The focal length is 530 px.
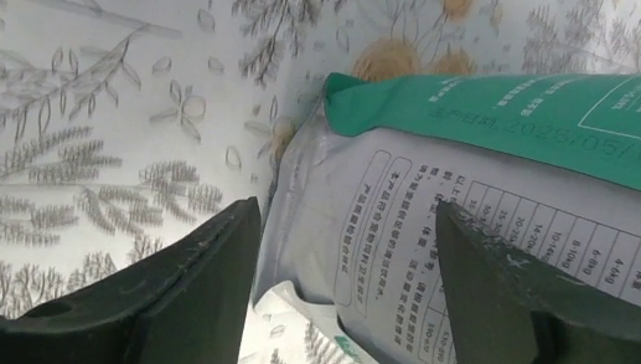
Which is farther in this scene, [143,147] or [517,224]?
[143,147]

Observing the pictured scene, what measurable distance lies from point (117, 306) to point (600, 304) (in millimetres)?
70

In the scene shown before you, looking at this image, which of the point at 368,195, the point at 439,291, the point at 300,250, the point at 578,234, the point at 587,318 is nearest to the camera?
the point at 587,318

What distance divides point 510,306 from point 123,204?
0.13 m

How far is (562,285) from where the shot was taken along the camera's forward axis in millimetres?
87

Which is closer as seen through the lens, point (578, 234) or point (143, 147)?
point (578, 234)

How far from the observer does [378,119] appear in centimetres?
18.0

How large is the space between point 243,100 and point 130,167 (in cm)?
4.4

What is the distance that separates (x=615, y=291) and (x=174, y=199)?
0.14 m

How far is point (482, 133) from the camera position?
0.492 feet

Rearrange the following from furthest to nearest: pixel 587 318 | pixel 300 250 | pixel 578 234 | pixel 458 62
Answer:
pixel 458 62 → pixel 300 250 → pixel 578 234 → pixel 587 318

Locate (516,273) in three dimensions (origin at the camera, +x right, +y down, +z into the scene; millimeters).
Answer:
(34, 16, 92)

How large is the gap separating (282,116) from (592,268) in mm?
122

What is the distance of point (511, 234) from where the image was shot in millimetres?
135

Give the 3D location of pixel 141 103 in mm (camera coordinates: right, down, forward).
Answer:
(-56, -25, 171)

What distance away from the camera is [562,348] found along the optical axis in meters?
0.06

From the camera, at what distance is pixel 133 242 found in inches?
7.26

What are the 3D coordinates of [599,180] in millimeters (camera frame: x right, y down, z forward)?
(67, 0, 124)

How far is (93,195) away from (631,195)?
0.15m

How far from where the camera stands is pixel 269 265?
8.48 inches

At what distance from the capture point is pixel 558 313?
72 mm

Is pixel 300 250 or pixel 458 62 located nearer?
pixel 300 250

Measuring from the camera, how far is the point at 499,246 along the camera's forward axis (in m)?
0.11
